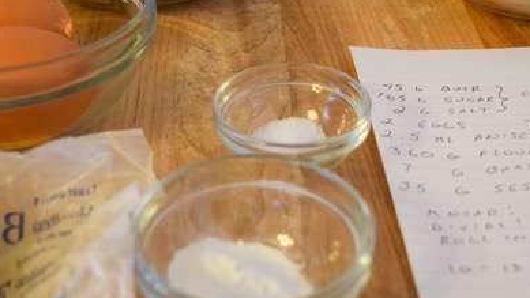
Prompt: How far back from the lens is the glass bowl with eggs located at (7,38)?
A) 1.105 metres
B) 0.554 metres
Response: B

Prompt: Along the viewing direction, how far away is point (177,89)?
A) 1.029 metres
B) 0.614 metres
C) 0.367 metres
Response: B

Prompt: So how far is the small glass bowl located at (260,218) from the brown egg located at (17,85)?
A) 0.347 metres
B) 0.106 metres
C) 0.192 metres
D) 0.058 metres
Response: B

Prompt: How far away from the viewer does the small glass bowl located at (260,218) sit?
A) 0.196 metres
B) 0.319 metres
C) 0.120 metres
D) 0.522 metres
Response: D

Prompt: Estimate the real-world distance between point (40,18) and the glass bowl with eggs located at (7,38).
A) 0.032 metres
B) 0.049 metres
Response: A

